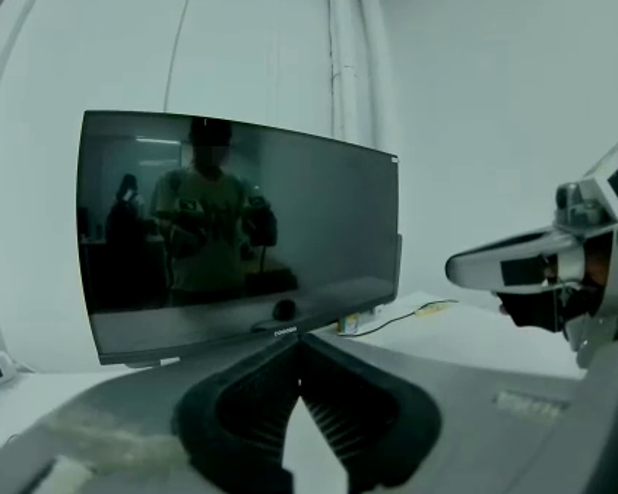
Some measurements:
(1) Check the photo: how much farther is the mouse at pixel (x=284, y=312) than the point at (x=203, y=339), in meters?
Solution: 0.069 m
(2) Please tell me whether the point at (x=417, y=344) or the point at (x=193, y=309) is farther from the camera.
Solution: the point at (x=417, y=344)
(3) Report the depth value at the point at (x=355, y=186). Use meters.
Solution: 0.426 m
(4) The point at (x=412, y=312) — depth, in meters?
Solution: 0.698 m
(5) For this photo, is the point at (x=352, y=151) or the point at (x=171, y=291) closer to the camera?
Solution: the point at (x=171, y=291)
(6) Tell me how far it is between the point at (x=171, y=291) and the mouse at pixel (x=284, y=312). Use meters.
Solution: 0.188 m
(7) Distance of the point at (x=352, y=151) relative to the point at (x=203, y=339), in meters?
Solution: 0.431 m
